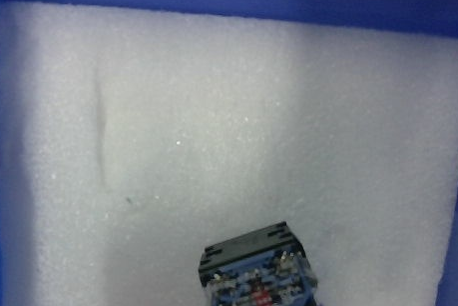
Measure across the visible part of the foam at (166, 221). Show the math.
Actual size: about 18.8 cm
Edges: (1, 211), (447, 240)
Size in the image = sqrt((447 - 1)^2 + (240 - 211)^2) = 447 px
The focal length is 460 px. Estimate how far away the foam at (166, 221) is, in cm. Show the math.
Distance from the camera = focal length * actual size / size in the image = 460 * 18.8 / 447 = 19.3 cm
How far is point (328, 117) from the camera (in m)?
0.19
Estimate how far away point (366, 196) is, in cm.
19.3
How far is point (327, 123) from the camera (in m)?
0.19
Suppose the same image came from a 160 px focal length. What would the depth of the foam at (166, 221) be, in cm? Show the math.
Distance from the camera = focal length * actual size / size in the image = 160 * 18.8 / 447 = 6.7 cm
